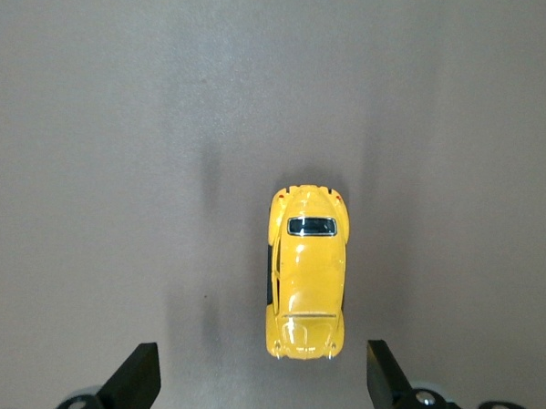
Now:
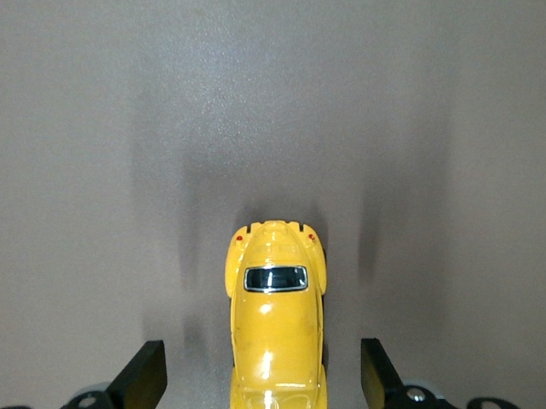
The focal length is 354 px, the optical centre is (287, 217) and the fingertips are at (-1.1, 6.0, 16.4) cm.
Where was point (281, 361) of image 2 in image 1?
[312, 292]
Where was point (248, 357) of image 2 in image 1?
[286, 288]
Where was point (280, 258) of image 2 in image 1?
[314, 211]
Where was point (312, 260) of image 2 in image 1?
[339, 215]
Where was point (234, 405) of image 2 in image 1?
[270, 333]
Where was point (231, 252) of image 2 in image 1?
[273, 209]
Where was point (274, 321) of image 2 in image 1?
[309, 259]
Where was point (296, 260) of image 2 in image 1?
[327, 214]
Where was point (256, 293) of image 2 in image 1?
[297, 236]
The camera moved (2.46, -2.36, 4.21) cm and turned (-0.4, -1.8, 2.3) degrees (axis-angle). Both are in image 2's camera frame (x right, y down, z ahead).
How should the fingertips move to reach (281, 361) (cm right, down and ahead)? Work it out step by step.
In image 1: (312, 292)
Lens distortion: small
Corrected for the turn = (312, 292) rotated by (0.4, 1.8, -2.3) degrees = (326, 288)
Shift in y = 288 − 361 = -73 px
Pixels from centre = 288 − 217 = 71 px
Depth = (focal length × move down − pixels from centre × move ahead) ÷ shift = (354 × (-2.36) − 71 × 4.21) ÷ (-73) = (-835.44 − 298.91) ÷ (-73) = -1134.35 ÷ (-73) = 15.5 cm
Right of the camera = (x − centre x) × depth ÷ focal length = (281 − 287) × 15.5 ÷ 354 = -0.3 cm
Down from the camera = (y − centre y) × depth ÷ focal length = (361 − 217) × 15.5 ÷ 354 = 6.3 cm
From the fingertips = (right, down, depth) − fingertips = (-0.3, 6.3, 15.5) − (-1.1, 6.0, 16.4) = (0.8, 0.3, -0.9) cm
Between the fingers? yes
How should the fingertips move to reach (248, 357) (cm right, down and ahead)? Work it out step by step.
In image 1: (286, 288)
Lens distortion: small
Corrected for the turn = (286, 288) rotated by (0.4, 1.8, -2.3) degrees = (300, 285)
Shift in y = 285 − 357 = -72 px
Pixels from centre = 285 − 217 = 68 px
Depth = (focal length × move down − pixels from centre × move ahead) ÷ shift = (354 × (-2.36) − 68 × 4.21) ÷ (-72) = (-835.44 − 286.28) ÷ (-72) = -1121.72 ÷ (-72) = 15.6 cm
Right of the camera = (x − centre x) × depth ÷ focal length = (248 − 287) × 15.6 ÷ 354 = -1.7 cm
Down from the camera = (y − centre y) × depth ÷ focal length = (357 − 217) × 15.6 ÷ 354 = 6.2 cm
From the fingertips = (right, down, depth) − fingertips = (-1.7, 6.2, 15.6) − (-1.1, 6.0, 16.4) = (-0.6, 0.2, -0.8) cm
Between the fingers? yes
